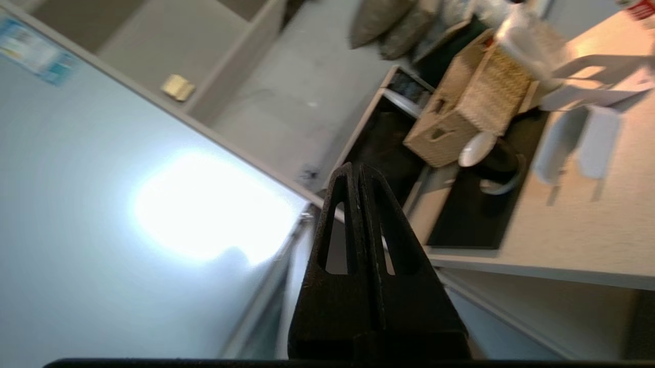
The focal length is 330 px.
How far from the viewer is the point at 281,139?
1533 millimetres

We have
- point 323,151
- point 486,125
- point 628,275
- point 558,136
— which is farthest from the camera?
point 323,151

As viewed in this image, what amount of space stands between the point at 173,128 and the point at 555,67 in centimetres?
87.5

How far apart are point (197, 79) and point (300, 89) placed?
475 millimetres

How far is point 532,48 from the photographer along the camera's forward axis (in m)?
0.740

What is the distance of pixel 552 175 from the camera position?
0.619 m

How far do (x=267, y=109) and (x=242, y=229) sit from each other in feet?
3.060

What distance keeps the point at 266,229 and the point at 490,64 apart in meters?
0.703

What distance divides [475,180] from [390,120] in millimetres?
374

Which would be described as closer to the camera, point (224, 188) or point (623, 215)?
point (623, 215)

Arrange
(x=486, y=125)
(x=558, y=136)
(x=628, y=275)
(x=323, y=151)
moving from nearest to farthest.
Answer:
(x=628, y=275) < (x=558, y=136) < (x=486, y=125) < (x=323, y=151)

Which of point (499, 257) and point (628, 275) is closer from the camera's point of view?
point (628, 275)

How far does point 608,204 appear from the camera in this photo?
0.502 metres

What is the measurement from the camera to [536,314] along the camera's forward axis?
0.921m

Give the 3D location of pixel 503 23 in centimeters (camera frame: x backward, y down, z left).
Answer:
(-73.2, -35.3, -38.8)

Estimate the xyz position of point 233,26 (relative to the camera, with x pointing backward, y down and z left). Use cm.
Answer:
(-161.3, -76.0, 45.9)

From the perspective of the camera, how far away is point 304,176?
61.00 inches

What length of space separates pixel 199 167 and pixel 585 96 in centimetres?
77.8

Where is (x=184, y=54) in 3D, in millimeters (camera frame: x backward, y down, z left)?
(-1535, -595, 661)

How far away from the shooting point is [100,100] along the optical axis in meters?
0.718

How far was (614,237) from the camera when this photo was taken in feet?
1.519

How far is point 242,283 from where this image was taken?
687mm

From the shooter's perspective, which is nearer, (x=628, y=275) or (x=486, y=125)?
(x=628, y=275)
